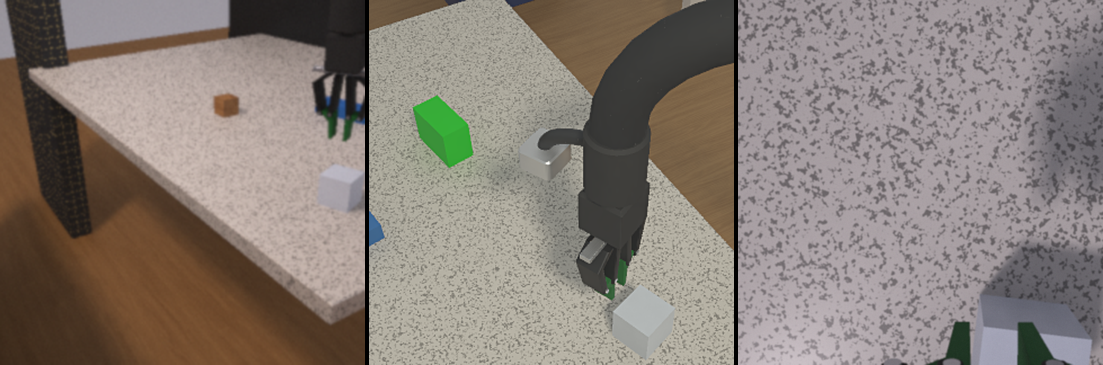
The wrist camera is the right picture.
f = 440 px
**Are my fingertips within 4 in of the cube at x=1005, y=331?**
Yes

